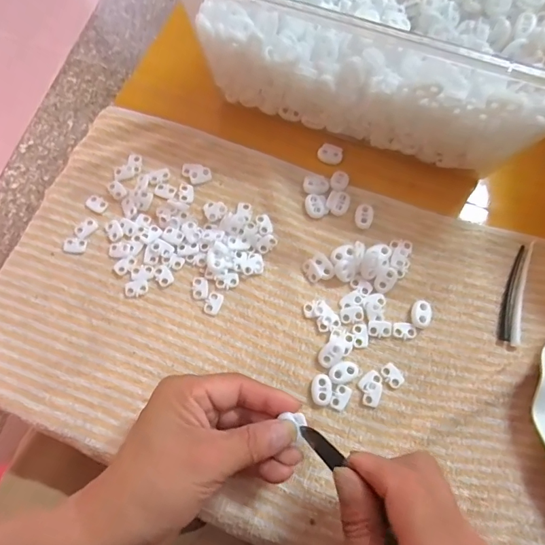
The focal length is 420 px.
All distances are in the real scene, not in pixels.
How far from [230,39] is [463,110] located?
17.4 cm

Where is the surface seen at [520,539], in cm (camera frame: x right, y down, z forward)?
(17.0, 18.3, 28.9)

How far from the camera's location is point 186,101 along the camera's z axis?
421 millimetres

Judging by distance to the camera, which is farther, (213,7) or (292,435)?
(213,7)

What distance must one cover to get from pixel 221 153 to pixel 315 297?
154 millimetres

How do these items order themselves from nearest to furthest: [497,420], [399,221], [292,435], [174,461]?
[174,461] → [292,435] → [497,420] → [399,221]

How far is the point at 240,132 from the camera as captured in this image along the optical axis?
1.406 feet

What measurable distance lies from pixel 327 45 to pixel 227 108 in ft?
0.435

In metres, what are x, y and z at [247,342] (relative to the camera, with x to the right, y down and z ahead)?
(-0.019, 0.054, 0.328)

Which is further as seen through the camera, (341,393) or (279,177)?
(279,177)

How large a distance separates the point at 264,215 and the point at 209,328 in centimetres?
10.6

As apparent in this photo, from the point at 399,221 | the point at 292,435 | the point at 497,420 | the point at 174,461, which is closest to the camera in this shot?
the point at 174,461

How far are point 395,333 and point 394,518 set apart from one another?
14.2cm

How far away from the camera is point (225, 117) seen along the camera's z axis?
42.6 centimetres

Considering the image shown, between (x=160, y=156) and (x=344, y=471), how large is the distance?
0.293 metres

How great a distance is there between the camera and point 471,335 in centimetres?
33.3

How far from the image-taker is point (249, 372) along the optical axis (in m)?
0.323

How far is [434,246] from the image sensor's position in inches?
13.97

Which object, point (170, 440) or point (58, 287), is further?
point (58, 287)

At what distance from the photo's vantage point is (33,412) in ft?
1.011

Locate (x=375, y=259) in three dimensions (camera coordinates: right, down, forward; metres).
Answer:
(0.083, -0.010, 0.339)

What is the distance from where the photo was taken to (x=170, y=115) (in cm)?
42.0

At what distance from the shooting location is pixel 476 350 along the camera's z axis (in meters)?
0.329
